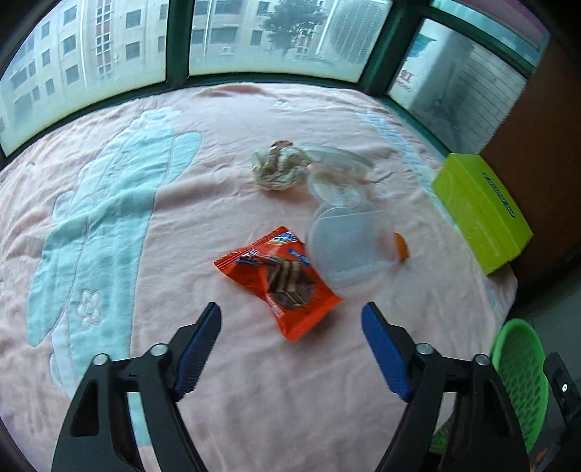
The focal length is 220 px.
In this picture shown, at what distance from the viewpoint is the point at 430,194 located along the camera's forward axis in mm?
345

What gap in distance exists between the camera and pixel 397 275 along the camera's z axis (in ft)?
0.765

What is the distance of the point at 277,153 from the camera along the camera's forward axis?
0.757 feet

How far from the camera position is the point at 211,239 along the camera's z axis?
0.689ft

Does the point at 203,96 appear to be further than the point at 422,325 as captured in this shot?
Yes

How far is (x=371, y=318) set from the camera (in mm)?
103

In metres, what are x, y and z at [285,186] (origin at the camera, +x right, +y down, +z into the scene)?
(-0.004, -0.067, 0.241)

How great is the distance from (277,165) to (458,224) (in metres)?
0.331

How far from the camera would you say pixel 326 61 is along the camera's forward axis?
0.503 metres

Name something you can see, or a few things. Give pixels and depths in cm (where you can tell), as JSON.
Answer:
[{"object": "basket", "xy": [519, 370]}, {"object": "orange snack packet", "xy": [279, 279], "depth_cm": 17.3}, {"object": "orange scrap", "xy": [401, 247], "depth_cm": 23.2}, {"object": "clear lid", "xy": [337, 159]}, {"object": "clear plastic tub", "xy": [348, 247]}, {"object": "pink blanket", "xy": [242, 387], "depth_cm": 14.8}]

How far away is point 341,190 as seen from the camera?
0.241m

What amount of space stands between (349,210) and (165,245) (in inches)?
7.35

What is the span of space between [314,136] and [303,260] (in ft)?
0.848

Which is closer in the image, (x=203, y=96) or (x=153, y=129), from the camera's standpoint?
(x=153, y=129)

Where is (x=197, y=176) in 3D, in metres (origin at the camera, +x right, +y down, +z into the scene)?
(-0.112, -0.086, 0.246)

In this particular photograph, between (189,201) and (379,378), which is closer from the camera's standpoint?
(379,378)

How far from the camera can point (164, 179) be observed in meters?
0.236

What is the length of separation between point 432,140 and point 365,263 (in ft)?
1.854
